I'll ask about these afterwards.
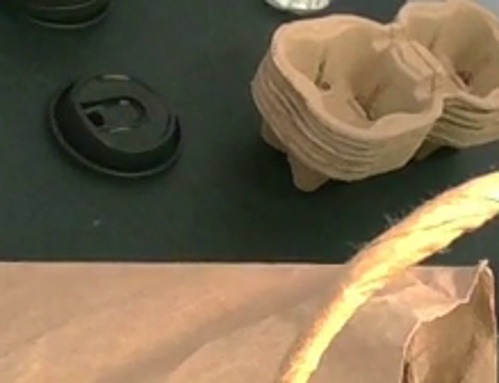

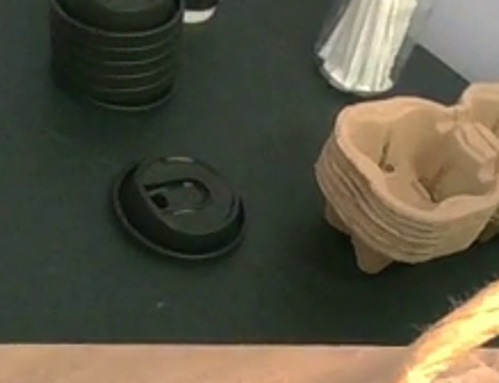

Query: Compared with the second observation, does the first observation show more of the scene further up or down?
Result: down
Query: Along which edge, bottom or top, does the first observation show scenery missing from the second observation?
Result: bottom
